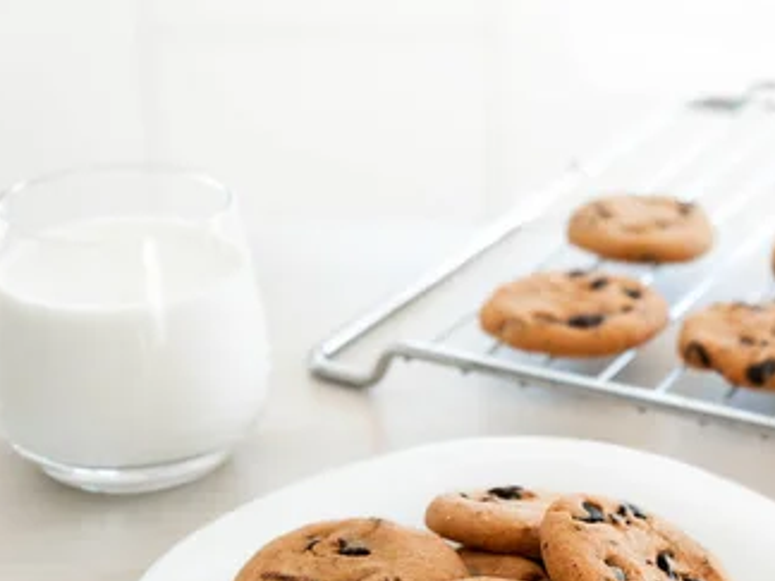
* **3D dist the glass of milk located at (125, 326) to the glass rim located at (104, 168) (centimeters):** 5.9
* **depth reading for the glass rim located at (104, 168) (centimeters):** 83.9
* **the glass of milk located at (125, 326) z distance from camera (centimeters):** 81.0
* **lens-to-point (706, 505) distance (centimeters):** 81.6
